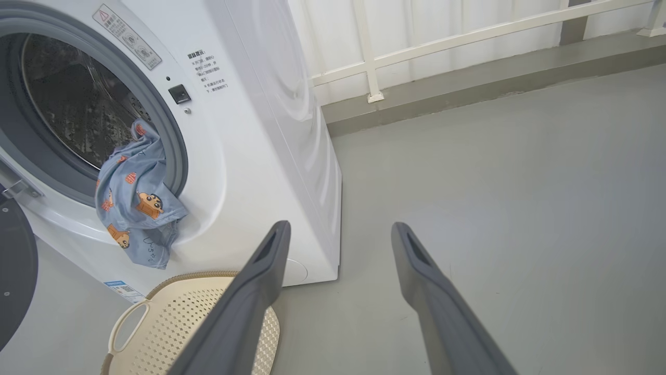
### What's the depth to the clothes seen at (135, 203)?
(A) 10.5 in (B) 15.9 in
(B)

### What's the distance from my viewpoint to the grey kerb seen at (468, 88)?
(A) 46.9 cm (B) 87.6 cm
(B)

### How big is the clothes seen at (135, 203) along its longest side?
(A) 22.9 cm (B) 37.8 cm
(A)

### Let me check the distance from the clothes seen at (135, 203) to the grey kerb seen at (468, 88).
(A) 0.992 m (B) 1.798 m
(A)

